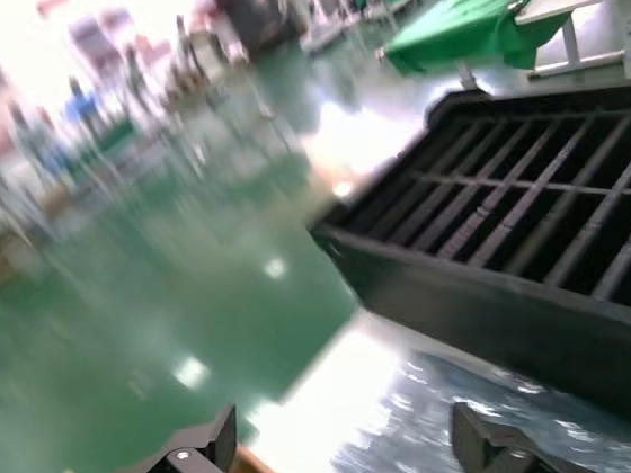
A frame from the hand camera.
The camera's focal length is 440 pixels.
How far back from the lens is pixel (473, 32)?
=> 5.0 ft.
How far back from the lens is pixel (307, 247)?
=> 8.4 ft.
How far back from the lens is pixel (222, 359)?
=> 7.1 ft.
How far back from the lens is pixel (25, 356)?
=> 11.2 ft.
